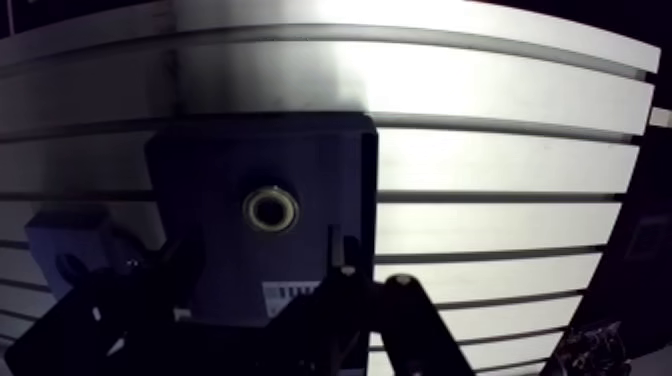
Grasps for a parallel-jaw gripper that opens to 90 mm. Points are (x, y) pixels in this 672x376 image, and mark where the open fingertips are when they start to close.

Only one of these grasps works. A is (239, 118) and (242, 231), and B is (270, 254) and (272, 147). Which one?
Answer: B

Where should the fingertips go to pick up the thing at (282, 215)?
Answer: [[227, 194], [315, 215]]

